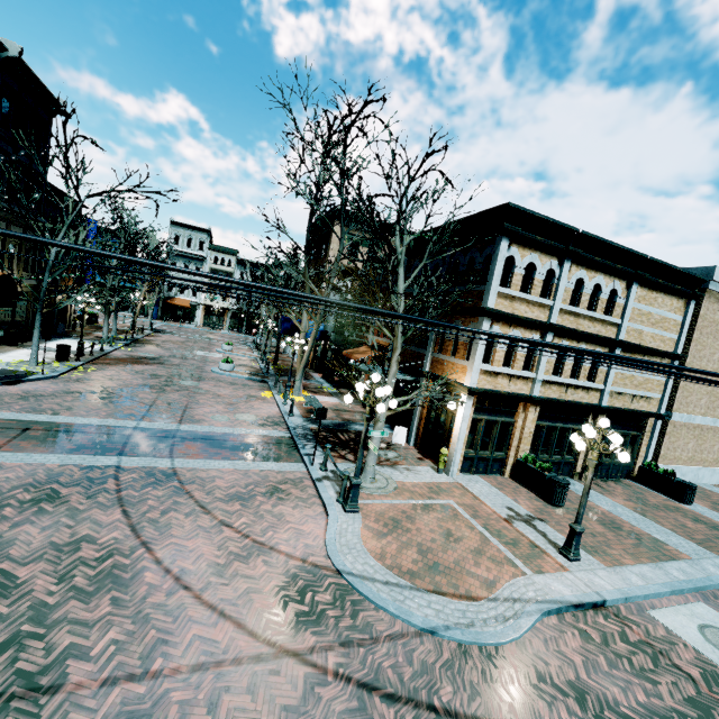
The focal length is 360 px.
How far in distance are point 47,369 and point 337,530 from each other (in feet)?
55.1

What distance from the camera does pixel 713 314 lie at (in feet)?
56.5

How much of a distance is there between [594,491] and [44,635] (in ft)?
55.5

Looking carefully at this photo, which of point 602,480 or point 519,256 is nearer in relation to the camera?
point 519,256

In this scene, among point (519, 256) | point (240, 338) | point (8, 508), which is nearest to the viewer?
point (8, 508)

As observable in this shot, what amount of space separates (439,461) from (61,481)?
36.3 feet

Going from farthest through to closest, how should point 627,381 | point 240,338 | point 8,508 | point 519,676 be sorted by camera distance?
point 240,338 > point 627,381 > point 8,508 > point 519,676

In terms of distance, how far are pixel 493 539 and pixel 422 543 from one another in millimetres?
2109

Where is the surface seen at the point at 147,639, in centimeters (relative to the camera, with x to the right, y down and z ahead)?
(-305, 403, 517)

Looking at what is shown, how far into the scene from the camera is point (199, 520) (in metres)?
8.06

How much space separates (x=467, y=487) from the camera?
12.5 metres

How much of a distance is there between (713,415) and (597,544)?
47.3ft

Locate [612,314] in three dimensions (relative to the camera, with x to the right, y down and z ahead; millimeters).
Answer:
(10477, -1882, 14867)

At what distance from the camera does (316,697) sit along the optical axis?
4.85 meters

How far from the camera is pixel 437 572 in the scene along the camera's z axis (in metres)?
7.83

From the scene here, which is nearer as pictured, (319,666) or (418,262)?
(319,666)

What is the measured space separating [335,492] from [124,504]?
5.13m

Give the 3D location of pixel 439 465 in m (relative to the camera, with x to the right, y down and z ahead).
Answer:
(2.94, 3.88, 13.15)

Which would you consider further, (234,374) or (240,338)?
(240,338)

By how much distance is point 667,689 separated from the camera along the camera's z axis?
6004 millimetres

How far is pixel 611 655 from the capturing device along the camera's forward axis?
21.3 ft

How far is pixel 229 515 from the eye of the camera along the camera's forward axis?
8484mm

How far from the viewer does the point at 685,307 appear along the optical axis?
16.4 m
